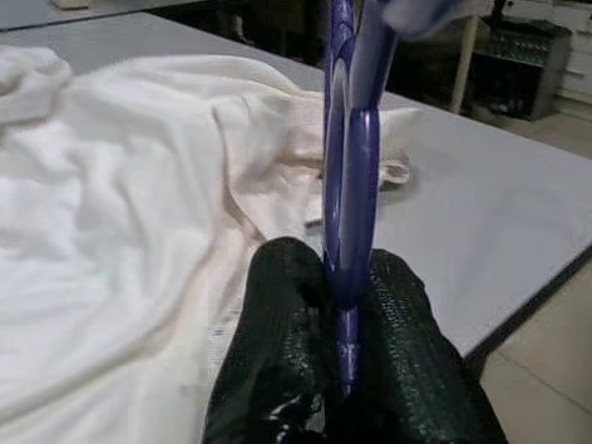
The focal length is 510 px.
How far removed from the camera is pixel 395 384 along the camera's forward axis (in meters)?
0.062

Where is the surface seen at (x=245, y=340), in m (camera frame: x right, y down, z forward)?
(-0.007, 0.016, 0.067)

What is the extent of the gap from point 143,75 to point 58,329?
0.631 feet

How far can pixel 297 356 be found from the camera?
6.1 cm

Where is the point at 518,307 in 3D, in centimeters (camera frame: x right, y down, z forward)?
(10.6, 4.1, 24.3)

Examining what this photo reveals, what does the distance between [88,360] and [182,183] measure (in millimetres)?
103

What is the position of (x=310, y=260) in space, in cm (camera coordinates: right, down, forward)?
(0.2, 0.6, 8.0)

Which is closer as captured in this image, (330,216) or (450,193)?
(330,216)

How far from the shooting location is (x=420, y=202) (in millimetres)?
319

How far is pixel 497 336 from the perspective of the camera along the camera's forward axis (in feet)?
0.764

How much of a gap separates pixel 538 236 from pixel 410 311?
0.250 meters

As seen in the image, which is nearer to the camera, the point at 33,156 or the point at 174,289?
the point at 174,289

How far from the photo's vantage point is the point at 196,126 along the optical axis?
28.9 cm

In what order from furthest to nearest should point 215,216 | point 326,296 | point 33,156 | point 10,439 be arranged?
1. point 33,156
2. point 215,216
3. point 10,439
4. point 326,296

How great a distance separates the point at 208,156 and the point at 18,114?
148 millimetres

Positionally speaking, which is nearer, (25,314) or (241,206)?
(25,314)

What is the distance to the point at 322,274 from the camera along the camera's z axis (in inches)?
3.14

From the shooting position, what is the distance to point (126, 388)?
0.624 ft

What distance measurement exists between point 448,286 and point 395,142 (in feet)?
0.358

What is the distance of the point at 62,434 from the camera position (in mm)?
174

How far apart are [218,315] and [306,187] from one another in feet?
0.344

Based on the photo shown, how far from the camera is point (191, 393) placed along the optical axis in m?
0.189

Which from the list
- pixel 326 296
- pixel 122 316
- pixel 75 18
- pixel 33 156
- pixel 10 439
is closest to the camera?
pixel 326 296
